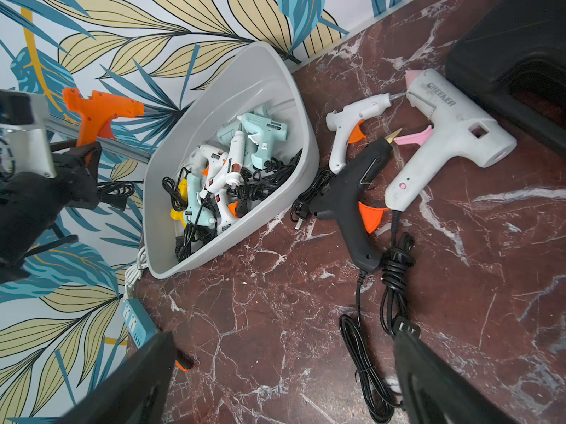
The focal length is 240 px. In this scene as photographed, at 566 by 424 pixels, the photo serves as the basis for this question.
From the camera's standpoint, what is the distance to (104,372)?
2.345 feet

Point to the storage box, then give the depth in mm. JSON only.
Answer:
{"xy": [260, 69], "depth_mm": 510}

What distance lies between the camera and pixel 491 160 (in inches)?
10.60

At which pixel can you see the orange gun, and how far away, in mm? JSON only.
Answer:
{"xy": [99, 110], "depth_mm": 370}

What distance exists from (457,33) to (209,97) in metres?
0.47

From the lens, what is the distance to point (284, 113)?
49.4 centimetres

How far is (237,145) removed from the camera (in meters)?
0.46

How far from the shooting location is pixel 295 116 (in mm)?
473

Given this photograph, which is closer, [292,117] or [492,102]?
[492,102]

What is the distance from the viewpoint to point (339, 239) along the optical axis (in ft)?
1.27

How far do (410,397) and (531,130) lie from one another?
0.30 metres

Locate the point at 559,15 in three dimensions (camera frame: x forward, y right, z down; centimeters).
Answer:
(22.8, 26.6, -17.7)

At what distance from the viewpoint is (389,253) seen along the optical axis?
0.32 metres

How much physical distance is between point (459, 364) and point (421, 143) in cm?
25.4

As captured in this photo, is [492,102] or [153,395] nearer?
[153,395]

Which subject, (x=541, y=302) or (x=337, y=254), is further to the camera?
(x=337, y=254)

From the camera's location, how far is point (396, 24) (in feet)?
1.29

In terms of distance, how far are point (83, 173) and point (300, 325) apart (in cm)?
37.6

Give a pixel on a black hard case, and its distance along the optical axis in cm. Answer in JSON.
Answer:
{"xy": [554, 73], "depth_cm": 23.2}

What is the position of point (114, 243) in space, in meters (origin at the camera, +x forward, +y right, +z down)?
(0.782, -0.555, 0.096)

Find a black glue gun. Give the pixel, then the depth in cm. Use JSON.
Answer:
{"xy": [352, 190], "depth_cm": 35.4}
